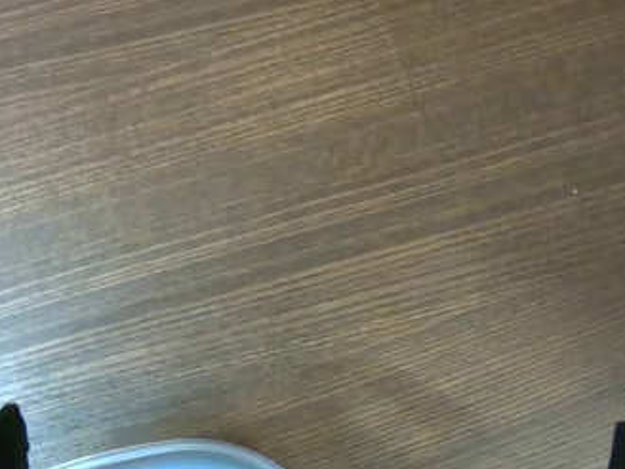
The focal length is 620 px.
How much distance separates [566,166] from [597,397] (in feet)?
0.329

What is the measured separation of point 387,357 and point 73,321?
0.135 meters

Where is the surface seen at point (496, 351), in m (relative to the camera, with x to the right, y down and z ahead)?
(0.079, 0.050, 0.262)

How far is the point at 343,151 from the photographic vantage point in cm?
27.5

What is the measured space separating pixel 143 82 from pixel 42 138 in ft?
0.169

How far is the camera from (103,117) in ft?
0.917

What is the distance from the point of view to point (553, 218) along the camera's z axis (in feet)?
0.882

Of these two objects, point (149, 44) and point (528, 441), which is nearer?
point (528, 441)

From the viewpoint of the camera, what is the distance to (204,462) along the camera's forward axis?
0.633 feet

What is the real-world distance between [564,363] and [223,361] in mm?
145

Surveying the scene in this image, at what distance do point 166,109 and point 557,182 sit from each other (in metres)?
0.178

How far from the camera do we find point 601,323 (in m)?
0.263

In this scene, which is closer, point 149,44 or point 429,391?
point 429,391

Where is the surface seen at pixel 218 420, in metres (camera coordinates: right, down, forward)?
(-0.039, 0.078, 0.262)

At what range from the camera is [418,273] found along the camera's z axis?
0.267m

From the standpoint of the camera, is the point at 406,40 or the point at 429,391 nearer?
the point at 429,391

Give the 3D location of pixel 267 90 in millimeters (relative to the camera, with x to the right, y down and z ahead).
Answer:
(-20, -65, 279)

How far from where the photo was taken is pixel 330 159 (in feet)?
0.901

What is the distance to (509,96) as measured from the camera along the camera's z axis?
276 mm

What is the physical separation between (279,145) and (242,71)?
0.127 feet

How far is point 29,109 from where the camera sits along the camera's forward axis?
11.05 inches
